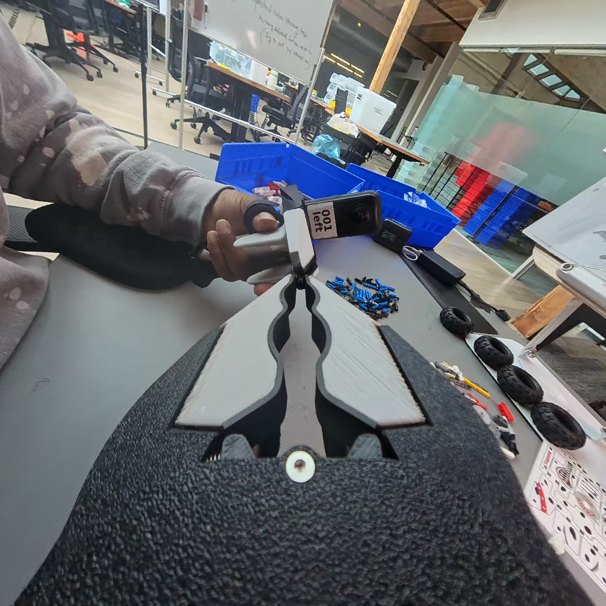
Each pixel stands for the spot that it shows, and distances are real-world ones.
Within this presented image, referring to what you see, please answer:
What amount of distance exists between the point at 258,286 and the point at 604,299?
40.3 centimetres

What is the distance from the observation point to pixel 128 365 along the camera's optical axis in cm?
21.1

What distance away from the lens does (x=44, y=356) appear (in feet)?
0.637

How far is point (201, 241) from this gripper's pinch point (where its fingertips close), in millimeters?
175

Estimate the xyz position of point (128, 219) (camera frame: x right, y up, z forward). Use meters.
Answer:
(-0.203, 0.098, 0.297)

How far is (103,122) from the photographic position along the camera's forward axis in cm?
30.4

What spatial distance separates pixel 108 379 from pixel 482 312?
2.093 ft

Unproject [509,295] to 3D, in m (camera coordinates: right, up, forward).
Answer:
(2.326, 0.080, 2.858)

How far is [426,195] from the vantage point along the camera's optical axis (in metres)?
0.805

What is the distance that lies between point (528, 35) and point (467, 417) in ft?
20.167

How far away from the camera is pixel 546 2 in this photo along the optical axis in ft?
11.430

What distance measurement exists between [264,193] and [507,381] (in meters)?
0.546

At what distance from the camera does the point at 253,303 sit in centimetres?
10.9

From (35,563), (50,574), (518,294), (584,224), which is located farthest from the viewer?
(518,294)

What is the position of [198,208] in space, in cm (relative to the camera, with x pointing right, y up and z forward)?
(-11.1, 10.0, 26.9)

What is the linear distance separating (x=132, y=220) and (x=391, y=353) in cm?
33.4

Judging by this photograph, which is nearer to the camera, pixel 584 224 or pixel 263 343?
pixel 263 343

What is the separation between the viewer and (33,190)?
0.285 meters

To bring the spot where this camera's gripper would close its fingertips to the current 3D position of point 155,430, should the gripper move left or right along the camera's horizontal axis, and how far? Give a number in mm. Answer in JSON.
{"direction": "left", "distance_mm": 36}

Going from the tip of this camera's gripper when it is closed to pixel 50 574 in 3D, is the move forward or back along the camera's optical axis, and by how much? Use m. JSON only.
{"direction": "back", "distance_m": 0.111}

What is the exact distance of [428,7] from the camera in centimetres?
489.9

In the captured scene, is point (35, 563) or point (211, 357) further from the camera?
point (35, 563)

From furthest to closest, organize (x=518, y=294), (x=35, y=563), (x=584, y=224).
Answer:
(x=518, y=294), (x=584, y=224), (x=35, y=563)

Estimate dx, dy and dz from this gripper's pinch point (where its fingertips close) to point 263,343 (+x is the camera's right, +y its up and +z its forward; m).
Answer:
(-0.014, -0.028, -0.065)

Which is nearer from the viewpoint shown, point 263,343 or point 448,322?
point 263,343

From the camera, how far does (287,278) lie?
0.128 meters

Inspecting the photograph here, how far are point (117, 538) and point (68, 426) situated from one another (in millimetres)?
184
